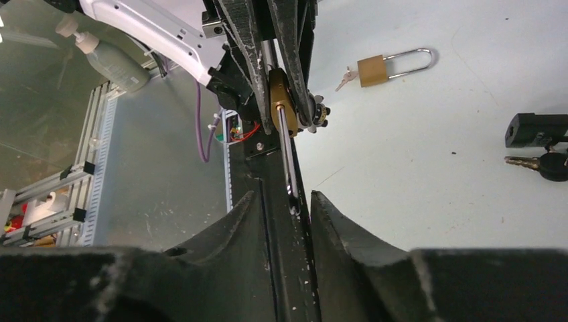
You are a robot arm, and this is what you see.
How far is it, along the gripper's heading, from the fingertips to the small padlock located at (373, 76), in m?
0.35 m
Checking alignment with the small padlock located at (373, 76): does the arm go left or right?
Right
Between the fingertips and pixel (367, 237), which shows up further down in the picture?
Pixel (367, 237)
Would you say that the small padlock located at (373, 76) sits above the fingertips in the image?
Yes
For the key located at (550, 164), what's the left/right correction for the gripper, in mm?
319 mm right
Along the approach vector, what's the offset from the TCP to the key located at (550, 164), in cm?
13 cm
